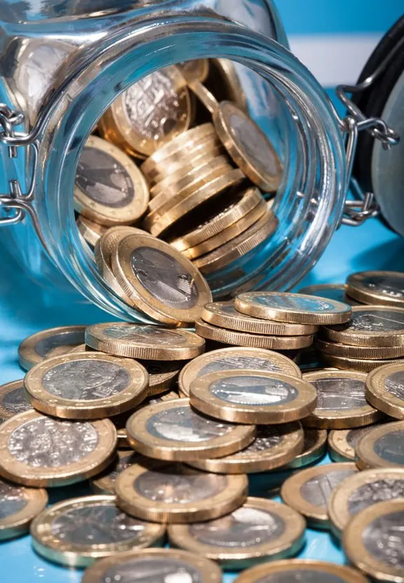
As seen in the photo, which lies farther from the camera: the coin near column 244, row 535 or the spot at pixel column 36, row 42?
spot at pixel column 36, row 42
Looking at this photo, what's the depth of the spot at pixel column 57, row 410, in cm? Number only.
25.3
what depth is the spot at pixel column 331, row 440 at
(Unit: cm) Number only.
26.2
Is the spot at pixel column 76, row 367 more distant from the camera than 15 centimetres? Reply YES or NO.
YES
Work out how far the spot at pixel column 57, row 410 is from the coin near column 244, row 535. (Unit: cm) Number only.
4.7
